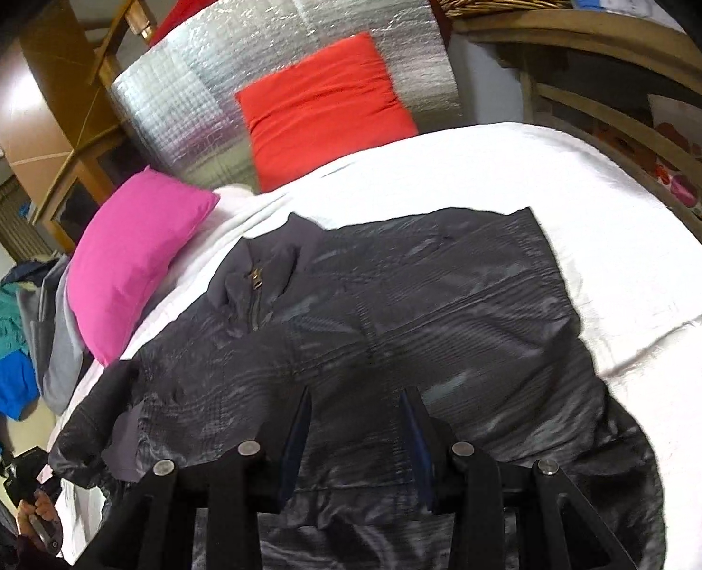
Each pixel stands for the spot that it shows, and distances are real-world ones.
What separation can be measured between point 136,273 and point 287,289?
29.6 centimetres

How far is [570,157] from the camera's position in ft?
1.071

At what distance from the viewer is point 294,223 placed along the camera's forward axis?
386 millimetres

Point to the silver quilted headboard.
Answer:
(252,54)

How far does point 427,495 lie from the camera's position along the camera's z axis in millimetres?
62

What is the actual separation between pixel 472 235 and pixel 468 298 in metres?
0.067

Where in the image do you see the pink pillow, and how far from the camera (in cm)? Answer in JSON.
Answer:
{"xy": [134, 253], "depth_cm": 39.3}

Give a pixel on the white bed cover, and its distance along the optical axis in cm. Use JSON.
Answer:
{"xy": [513, 172], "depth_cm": 33.6}

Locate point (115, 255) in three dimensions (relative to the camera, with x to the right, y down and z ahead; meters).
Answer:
(-0.421, -0.066, 0.398)

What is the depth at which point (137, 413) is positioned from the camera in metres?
0.232

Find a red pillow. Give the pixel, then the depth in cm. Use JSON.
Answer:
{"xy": [323, 106], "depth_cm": 59.6}

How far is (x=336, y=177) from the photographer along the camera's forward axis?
0.498m

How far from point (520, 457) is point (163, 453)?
10.46 inches

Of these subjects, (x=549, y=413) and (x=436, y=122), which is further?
(x=436, y=122)

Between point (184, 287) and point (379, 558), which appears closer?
point (379, 558)

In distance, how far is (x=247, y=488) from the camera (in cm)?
5.5

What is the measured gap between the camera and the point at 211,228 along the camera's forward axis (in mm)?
490

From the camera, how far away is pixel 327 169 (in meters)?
0.530

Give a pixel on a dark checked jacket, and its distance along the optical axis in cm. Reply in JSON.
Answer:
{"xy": [442, 305], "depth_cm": 19.1}

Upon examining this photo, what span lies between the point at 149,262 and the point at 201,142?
60.3 cm

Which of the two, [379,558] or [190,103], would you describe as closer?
[379,558]

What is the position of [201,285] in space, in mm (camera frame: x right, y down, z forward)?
(-250, -4, 445)
